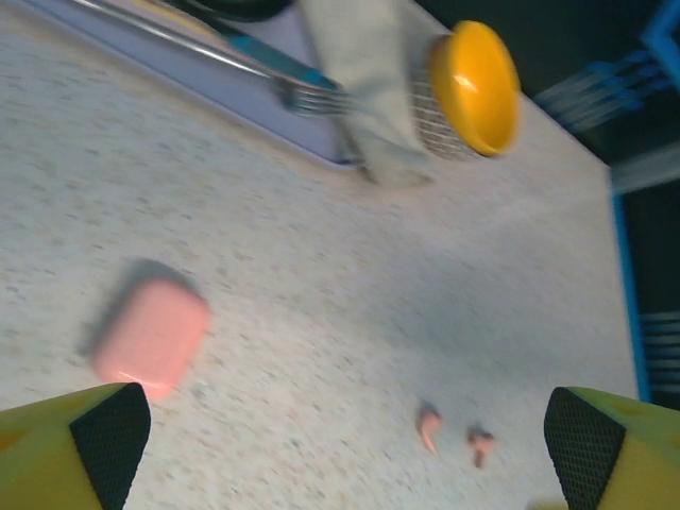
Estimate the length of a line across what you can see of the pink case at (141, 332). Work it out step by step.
True size: about 4.2 cm
Opposite edges: (115, 319), (191, 357)
Size in the image = sqrt((191 - 115)^2 + (357 - 319)^2) = 85 px
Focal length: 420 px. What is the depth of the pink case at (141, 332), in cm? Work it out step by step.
Distance from the camera = focal length * true size / size in the image = 420 * 4.2 / 85 = 20.8 cm
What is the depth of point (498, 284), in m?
0.44
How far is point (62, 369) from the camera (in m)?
0.20
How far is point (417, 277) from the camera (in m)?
0.36
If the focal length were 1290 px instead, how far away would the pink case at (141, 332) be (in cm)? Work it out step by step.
Distance from the camera = focal length * true size / size in the image = 1290 * 4.2 / 85 = 63.7 cm
